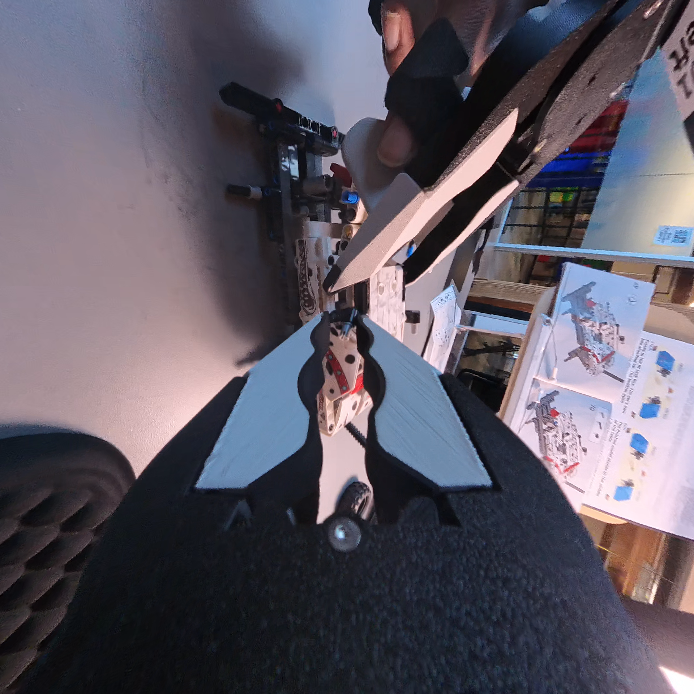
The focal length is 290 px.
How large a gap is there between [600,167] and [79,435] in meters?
5.438

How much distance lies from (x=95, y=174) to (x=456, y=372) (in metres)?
4.201

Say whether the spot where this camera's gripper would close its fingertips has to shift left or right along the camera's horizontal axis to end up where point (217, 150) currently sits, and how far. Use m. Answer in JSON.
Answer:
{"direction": "left", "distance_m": 0.069}

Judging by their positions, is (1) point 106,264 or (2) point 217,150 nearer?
(1) point 106,264

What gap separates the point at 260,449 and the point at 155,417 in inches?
5.12

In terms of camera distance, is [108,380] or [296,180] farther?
[296,180]

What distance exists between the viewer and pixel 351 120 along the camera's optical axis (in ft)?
0.750

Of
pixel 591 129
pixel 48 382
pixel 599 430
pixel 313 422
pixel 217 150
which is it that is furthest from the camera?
pixel 591 129

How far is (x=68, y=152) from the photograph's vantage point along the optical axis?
11.2 cm

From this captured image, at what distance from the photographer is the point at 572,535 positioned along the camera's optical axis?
55mm

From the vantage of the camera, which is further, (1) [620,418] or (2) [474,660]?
(1) [620,418]

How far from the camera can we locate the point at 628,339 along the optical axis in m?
0.443

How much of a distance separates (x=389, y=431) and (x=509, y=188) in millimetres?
163

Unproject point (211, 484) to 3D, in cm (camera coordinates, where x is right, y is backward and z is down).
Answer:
(-3.0, -6.4, 3.0)

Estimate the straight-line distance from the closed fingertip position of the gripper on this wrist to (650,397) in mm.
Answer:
554

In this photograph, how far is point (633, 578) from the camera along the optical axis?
3093 millimetres

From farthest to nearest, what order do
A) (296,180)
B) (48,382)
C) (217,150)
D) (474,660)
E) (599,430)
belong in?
(599,430), (296,180), (217,150), (48,382), (474,660)

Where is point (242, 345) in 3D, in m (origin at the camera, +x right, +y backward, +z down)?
(-0.072, -0.201, -0.001)

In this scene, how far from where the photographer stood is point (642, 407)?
44.5cm

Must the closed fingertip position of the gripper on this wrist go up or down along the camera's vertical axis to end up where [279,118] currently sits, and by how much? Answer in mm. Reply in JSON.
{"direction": "up", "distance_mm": 110}

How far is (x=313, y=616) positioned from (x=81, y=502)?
0.477 feet

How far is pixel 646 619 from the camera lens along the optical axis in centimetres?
43.1

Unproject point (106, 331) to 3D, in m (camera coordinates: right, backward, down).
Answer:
(-0.113, -0.137, -0.007)

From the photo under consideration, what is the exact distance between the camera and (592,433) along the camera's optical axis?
0.448 metres

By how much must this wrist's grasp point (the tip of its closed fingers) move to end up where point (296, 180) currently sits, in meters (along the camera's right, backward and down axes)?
(-0.031, -0.025, -0.088)

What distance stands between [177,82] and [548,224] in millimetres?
5544

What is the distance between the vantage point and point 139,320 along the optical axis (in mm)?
147
